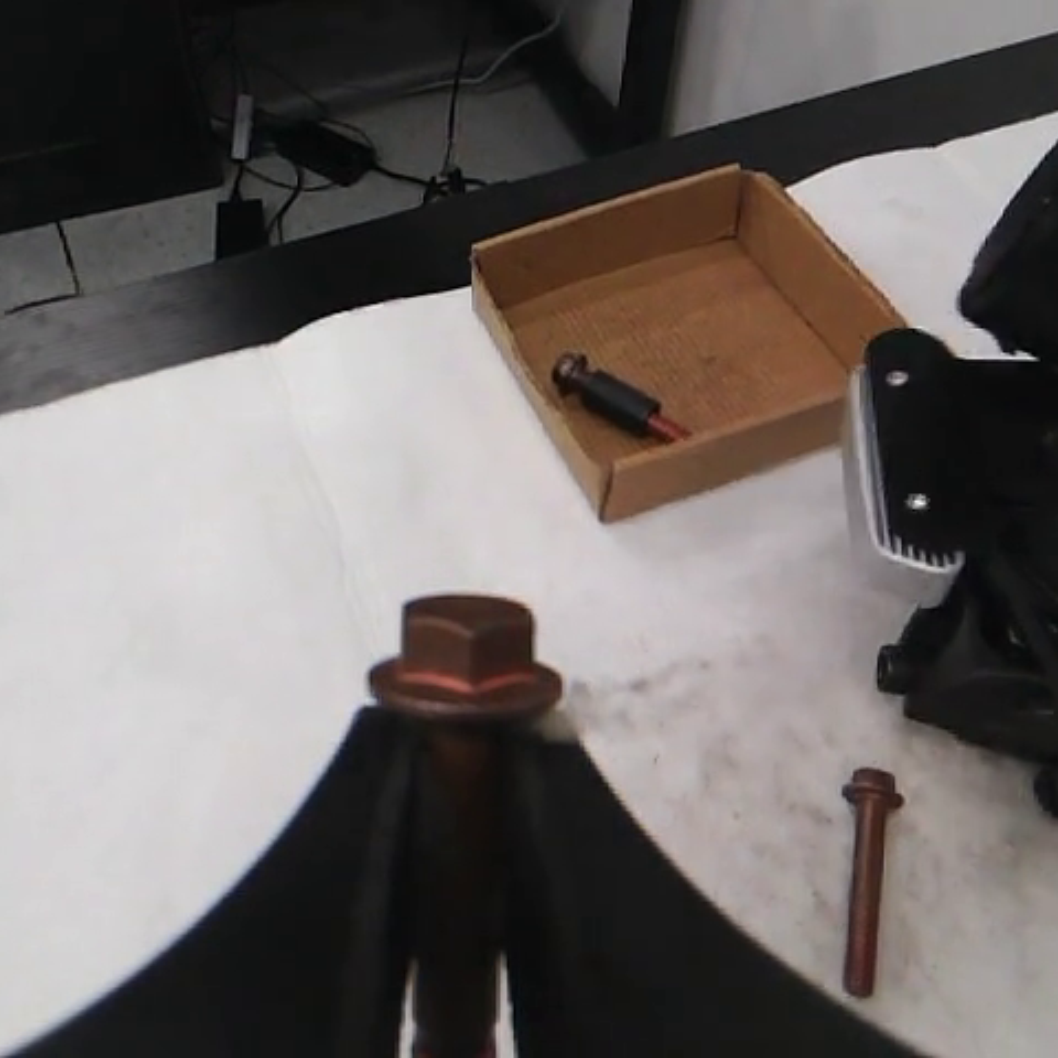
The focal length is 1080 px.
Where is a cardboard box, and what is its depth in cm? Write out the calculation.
Position in the image: (768, 234)
Edge pixels: (522, 390), (864, 273)
Size in pixels = sqrt((864 - 522)^2 + (390 - 273)^2) = 361 px
Real size: about 17.1 cm
Depth = focal length * real size / size in pixels = 1080 * 17.1 / 361 = 51.2 cm
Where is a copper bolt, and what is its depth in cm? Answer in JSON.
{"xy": [463, 662], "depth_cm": 10.8}
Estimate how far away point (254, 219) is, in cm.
170.5
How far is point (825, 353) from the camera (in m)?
0.535
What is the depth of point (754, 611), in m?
0.449
